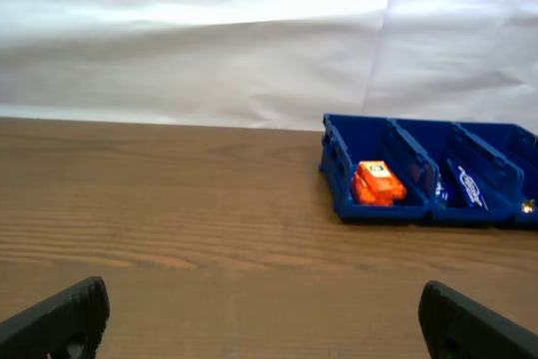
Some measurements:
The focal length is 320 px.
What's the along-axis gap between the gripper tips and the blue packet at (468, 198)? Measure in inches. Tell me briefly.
Estimated 11.0 inches.
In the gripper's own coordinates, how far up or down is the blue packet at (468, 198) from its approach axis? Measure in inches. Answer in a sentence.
The gripper should go 4.7 inches down.
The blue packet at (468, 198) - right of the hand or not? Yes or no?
yes
